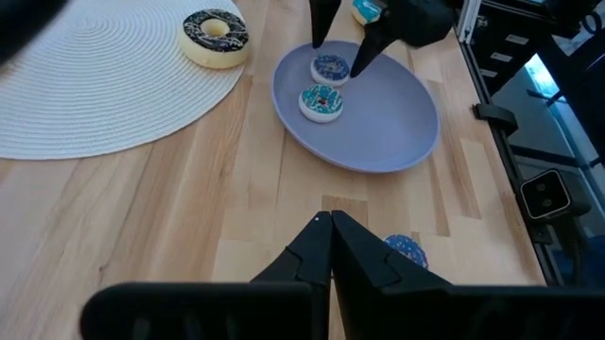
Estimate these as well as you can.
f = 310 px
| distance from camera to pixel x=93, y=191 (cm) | 25.0 |
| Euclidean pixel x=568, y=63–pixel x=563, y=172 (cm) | 232.2 |
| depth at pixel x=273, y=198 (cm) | 28.2 |
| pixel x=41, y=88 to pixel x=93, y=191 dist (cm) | 12.8 |
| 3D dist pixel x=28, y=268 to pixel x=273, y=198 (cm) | 18.4 |
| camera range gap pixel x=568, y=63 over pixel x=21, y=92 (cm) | 169.6 |
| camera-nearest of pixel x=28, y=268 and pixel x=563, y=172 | pixel x=28, y=268 |
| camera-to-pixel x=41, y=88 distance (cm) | 28.8 |
